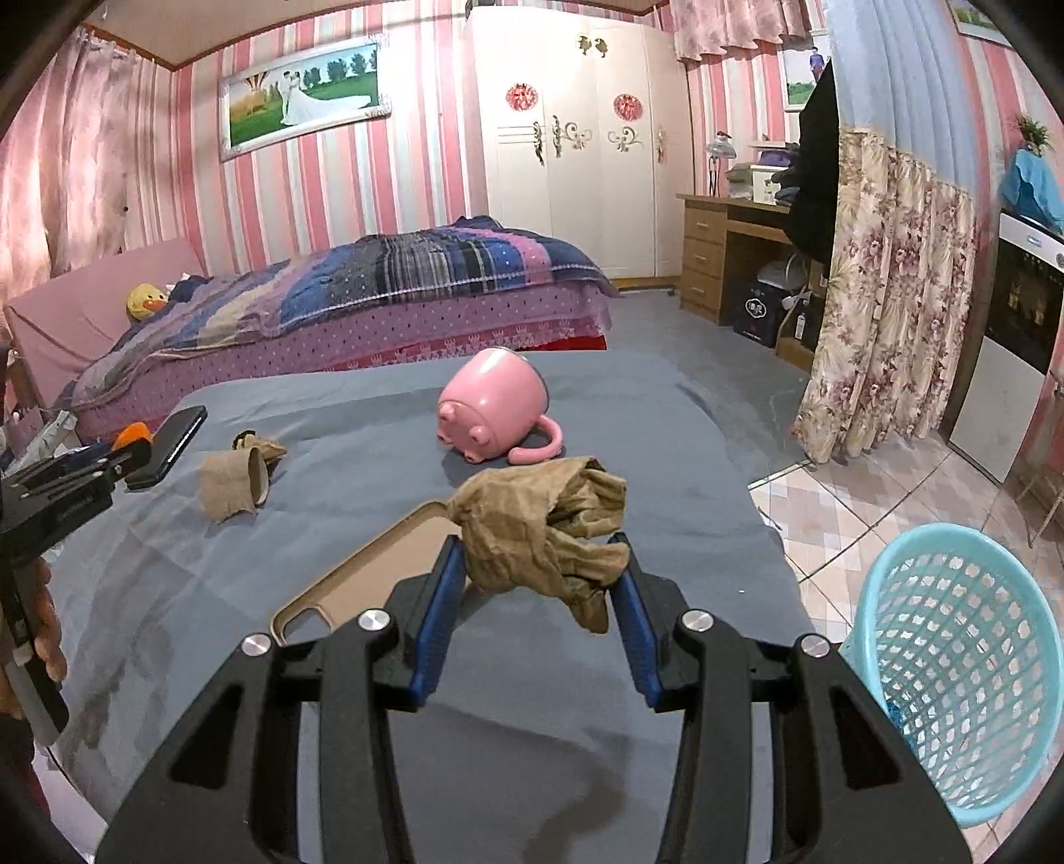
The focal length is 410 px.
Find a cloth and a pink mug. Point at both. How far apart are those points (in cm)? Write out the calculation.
Cloth: at (530, 520), depth ≈ 9.9 cm
Pink mug: at (497, 397), depth ≈ 30.8 cm
Gap across the image ≈ 5.7 cm
Depth gap = 30.8 - 9.9 = 20.9 cm
Total distance = sqrt(gap across the image^2 + depth gap^2) = sqrt(5.7^2 + 20.9^2) = 21.7 cm
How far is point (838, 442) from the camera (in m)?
0.960
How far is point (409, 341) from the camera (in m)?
1.173
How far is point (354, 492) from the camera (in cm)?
30.5
